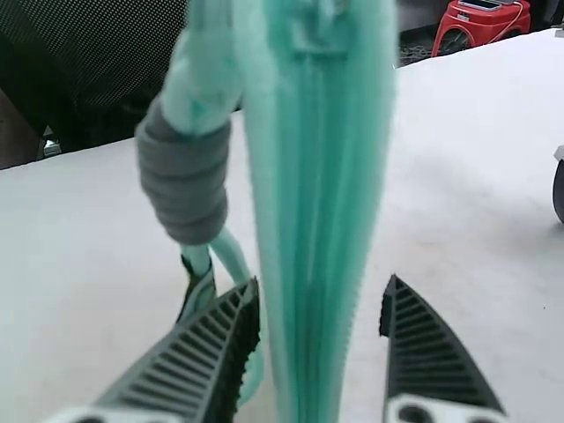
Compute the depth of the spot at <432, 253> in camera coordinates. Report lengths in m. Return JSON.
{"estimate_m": 0.270}
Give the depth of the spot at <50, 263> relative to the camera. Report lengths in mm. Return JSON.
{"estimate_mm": 332}
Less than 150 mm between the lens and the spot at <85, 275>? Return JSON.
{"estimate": false}
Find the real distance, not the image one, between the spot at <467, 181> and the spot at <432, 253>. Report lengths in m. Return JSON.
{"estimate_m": 0.081}
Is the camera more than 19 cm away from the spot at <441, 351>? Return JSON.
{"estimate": false}
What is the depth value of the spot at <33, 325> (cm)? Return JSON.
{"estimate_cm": 28.9}
